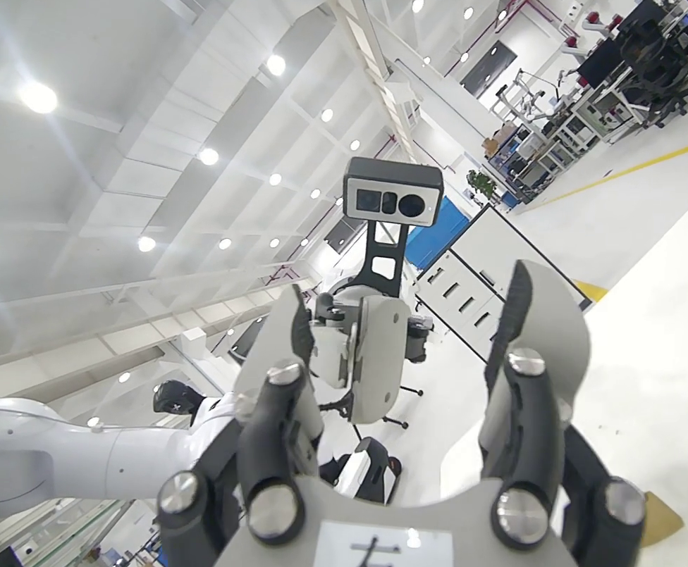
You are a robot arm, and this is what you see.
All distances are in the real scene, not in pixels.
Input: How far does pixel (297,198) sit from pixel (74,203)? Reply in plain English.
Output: Pixel (74,203) and pixel (297,198) sit about 3.26 meters from each other.
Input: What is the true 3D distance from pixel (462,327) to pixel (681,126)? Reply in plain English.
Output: Straight-line distance, pixel (462,327) to pixel (681,126): 2.88 meters.
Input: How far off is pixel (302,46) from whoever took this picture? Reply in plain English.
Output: Along the camera's viewing axis, pixel (302,46) is 3.70 meters out.
